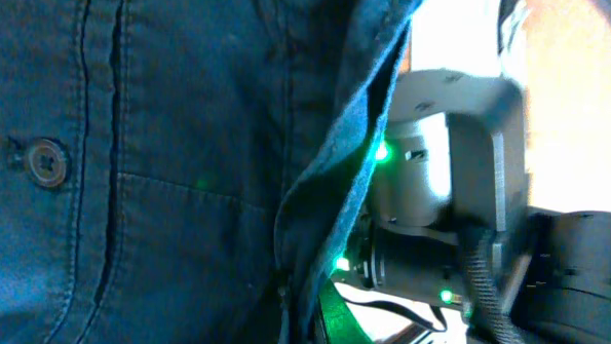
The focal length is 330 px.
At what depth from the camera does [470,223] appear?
0.130 meters

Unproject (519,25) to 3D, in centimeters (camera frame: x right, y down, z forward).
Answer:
(45.7, -31.4, 71.0)

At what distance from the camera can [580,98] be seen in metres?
0.730

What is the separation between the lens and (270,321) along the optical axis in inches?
2.57

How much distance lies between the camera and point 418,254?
6.03 inches

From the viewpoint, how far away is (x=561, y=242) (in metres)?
0.142

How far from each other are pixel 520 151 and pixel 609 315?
0.207ft

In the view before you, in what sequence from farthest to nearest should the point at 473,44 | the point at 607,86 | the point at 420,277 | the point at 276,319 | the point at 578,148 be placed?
the point at 578,148, the point at 607,86, the point at 473,44, the point at 420,277, the point at 276,319

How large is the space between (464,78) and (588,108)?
0.819 meters

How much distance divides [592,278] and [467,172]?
6.4 cm

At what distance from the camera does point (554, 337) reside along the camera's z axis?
0.120m

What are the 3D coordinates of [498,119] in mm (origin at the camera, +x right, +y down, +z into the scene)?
(63, -17, 110)

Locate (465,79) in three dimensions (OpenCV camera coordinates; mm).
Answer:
(62, -36, 129)

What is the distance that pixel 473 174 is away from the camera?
12.0 centimetres

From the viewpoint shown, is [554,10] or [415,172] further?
[554,10]

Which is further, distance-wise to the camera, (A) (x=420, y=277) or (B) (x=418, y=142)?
(A) (x=420, y=277)

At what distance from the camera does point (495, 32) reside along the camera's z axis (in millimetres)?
641

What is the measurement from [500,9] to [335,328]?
0.772 metres

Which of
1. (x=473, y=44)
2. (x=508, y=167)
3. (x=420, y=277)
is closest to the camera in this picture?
(x=508, y=167)

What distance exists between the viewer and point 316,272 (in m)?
0.085

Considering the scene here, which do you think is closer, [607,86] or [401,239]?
[401,239]

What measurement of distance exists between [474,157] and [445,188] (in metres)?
0.017
